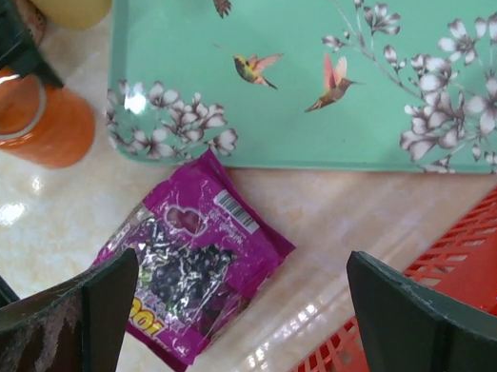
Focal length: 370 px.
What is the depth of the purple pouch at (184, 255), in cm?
33.2
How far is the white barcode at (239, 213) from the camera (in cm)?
33.4
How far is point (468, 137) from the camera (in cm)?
39.6
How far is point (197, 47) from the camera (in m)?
0.404
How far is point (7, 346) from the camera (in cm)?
6.8
